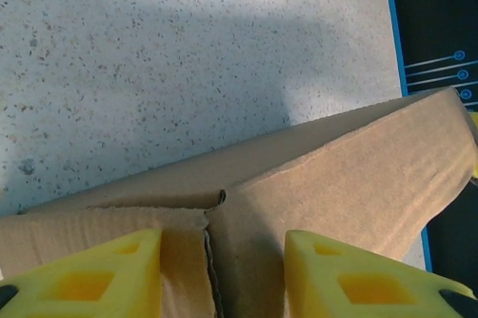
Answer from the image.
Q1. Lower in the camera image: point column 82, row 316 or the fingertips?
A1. point column 82, row 316

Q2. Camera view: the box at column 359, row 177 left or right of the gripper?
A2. right

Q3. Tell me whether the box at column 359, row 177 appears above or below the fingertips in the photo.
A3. above

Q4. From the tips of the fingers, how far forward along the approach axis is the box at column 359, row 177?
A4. 45mm

